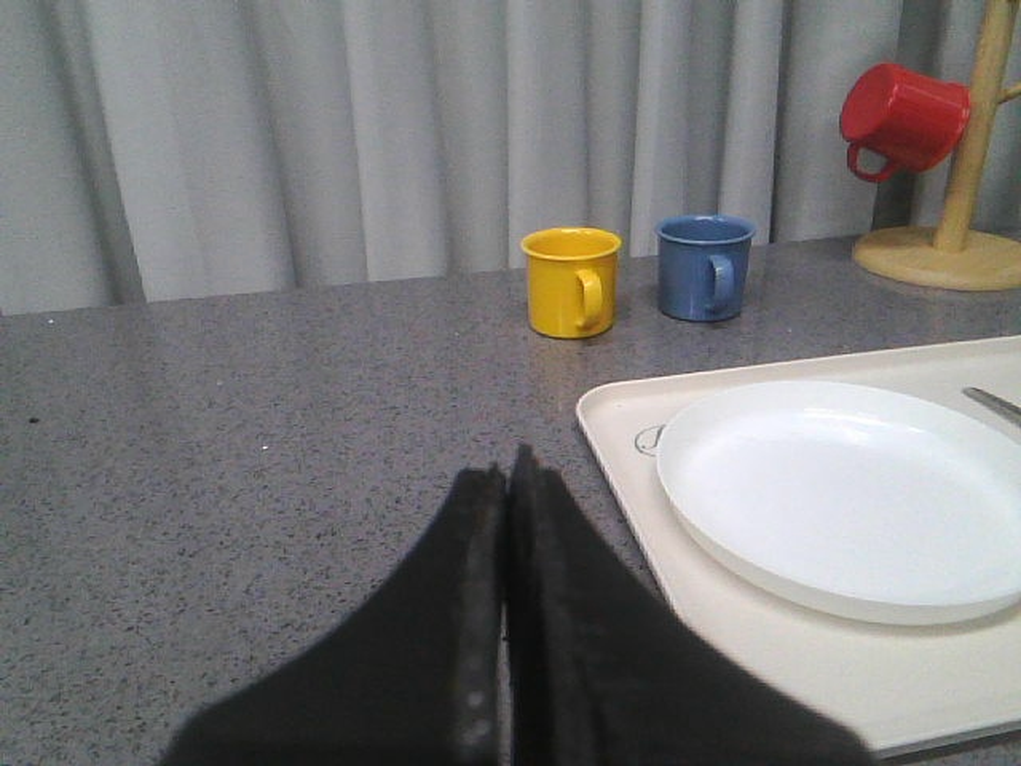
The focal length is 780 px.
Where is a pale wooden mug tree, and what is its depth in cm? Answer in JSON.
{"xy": [951, 256], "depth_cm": 69.4}
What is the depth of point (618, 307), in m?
0.649
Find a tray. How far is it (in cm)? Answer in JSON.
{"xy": [913, 687], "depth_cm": 29.0}
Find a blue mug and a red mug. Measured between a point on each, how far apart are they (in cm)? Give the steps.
Blue mug: at (704, 248), depth ≈ 58.1 cm
Red mug: at (905, 115), depth ≈ 61.6 cm
Difference in the image plane ≈ 19.6 cm
Depth difference = 61.6 - 58.1 = 3.5 cm
Straight-line distance = sqrt(difference in the image plane^2 + depth difference^2) = sqrt(19.6^2 + 3.5^2) = 19.9 cm
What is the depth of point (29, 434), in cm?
49.2
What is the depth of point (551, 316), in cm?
59.0
